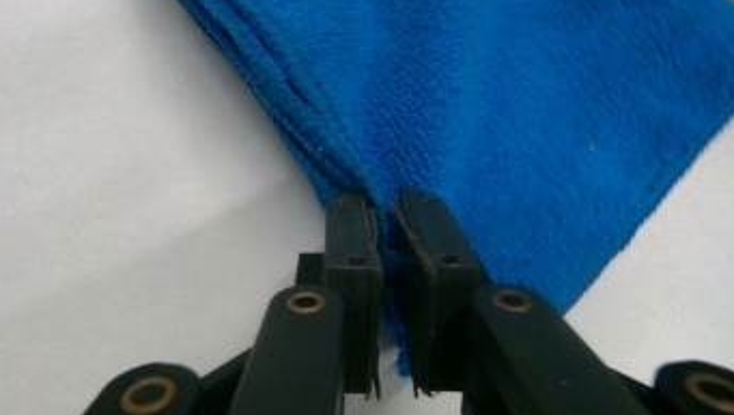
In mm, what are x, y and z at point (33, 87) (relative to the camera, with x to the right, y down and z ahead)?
(-84, -30, 111)

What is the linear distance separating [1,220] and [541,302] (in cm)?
11.2

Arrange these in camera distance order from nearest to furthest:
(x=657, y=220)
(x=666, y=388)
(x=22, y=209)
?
(x=666, y=388), (x=22, y=209), (x=657, y=220)

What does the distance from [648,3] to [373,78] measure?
0.295 feet

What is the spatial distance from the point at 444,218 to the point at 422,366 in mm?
27

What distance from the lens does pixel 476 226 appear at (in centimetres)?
10.8

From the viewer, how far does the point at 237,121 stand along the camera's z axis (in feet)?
0.41

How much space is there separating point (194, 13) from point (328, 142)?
0.209 feet

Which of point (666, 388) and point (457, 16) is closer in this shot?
point (666, 388)

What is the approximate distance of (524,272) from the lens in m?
0.11

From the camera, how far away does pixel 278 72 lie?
102mm

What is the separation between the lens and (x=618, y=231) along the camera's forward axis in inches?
4.71

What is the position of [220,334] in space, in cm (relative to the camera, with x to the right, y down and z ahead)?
(-3.3, 2.9, 10.4)

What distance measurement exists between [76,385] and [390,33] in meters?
0.11

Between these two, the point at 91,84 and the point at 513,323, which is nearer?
the point at 513,323

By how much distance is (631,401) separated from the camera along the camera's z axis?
0.05 metres

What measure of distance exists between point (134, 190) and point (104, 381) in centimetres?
4.4

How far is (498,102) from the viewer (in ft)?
0.41

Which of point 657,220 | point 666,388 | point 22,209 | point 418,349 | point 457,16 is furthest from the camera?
point 657,220

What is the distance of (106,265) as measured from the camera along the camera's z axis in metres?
0.10

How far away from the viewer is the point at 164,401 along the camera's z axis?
0.175 ft

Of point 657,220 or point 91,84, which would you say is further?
point 657,220

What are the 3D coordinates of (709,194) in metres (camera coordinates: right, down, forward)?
(0.117, -0.004, 0.167)
